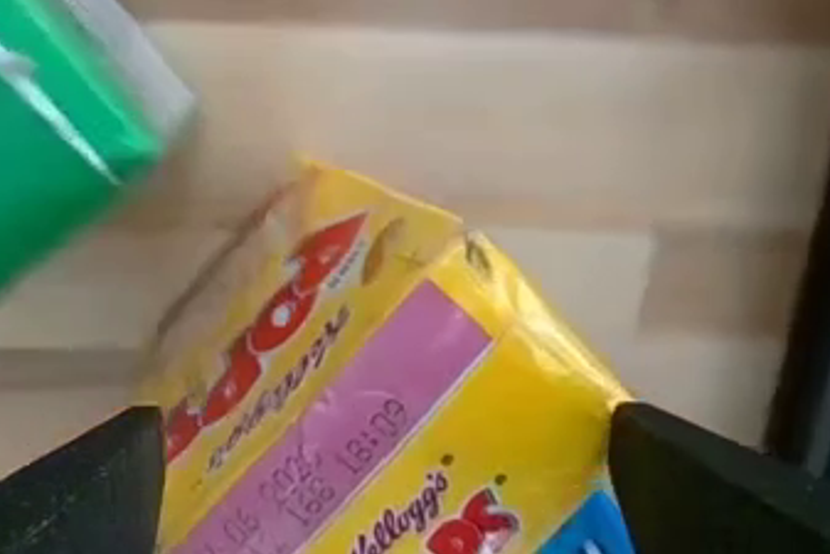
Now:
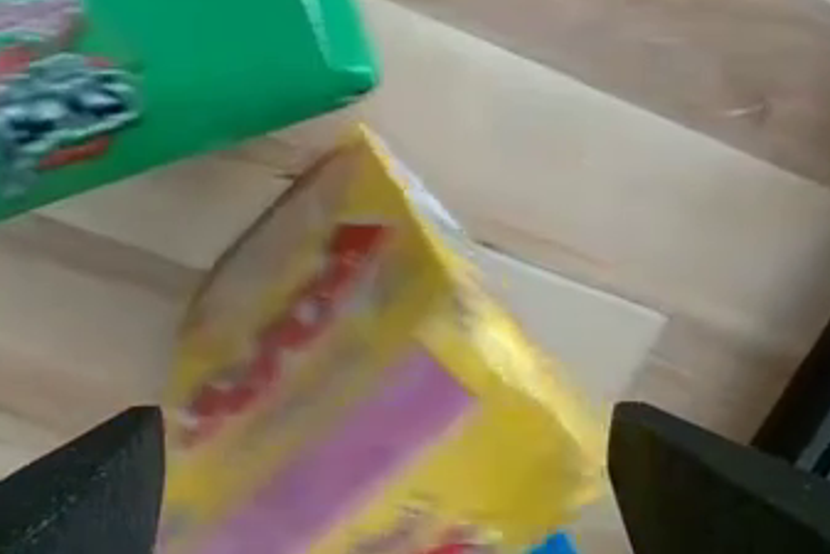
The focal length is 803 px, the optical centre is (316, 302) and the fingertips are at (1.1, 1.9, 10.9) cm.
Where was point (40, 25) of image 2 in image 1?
out of view
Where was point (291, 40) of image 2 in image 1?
[39, 148]
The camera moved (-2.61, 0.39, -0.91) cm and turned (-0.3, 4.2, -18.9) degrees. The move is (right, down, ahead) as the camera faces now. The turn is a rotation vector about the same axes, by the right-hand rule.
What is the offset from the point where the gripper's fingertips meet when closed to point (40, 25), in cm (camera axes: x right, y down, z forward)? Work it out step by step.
Match in image 1: out of view, so can't triangulate
Depth ≈ 9.0 cm
Right of the camera = (x - centre x) * depth / focal length = (40 - 316) * 9.0 / 803 = -3.1 cm
Down from the camera = (y - centre y) * depth / focal length = (25 - 302) * 9.0 / 803 = -3.1 cm
From the fingertips = (right, down, depth) - fingertips = (-3.1, -3.1, 9.0) - (1.1, 1.9, 10.9) = (-4.2, -5.0, -1.9) cm
If I closed now, would that point be between the fingertips? no
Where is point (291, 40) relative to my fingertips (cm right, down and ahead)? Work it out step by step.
Match in image 1: (39, 148)
Lens distortion: small
Without the rotation = (39, 148) rotated by (0.3, -4.2, 18.9) degrees = (40, 46)
Parallax in x = 40 - 291 = -251 px
Pixels from centre = 40 - 316 = -276 px
Depth = (focal length * move right - pixels from centre * move ahead) / parallax = (803 * (-2.61) - (-276) * (-0.91)) / (-251) = (-2095.83 - 251.16) / (-251) = -2346.99 / (-251) = 9.4 cm
Right of the camera = (x - centre x) * depth / focal length = (291 - 316) * 9.4 / 803 = -0.3 cm
Down from the camera = (y - centre y) * depth / focal length = (40 - 302) * 9.4 / 803 = -3.1 cm
From the fingertips = (right, down, depth) - fingertips = (-0.3, -3.1, 9.4) - (1.1, 1.9, 10.9) = (-1.4, -5.0, -1.5) cm
If I closed now, would that point be between the fingertips? no
